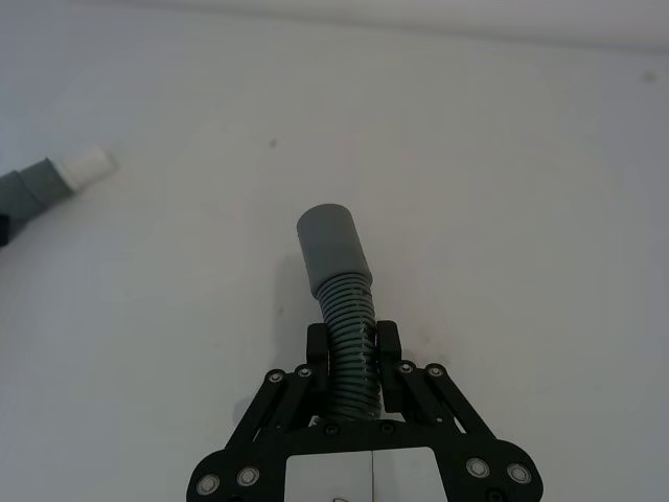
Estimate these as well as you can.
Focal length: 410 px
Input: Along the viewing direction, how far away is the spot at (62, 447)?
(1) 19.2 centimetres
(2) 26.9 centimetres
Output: 1
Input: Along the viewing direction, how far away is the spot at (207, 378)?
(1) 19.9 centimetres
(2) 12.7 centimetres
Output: 1
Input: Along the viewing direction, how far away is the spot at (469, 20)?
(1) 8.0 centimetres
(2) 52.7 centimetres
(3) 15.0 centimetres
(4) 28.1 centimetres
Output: 4
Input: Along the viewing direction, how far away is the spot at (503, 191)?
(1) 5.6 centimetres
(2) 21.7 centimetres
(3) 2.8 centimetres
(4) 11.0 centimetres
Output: 2
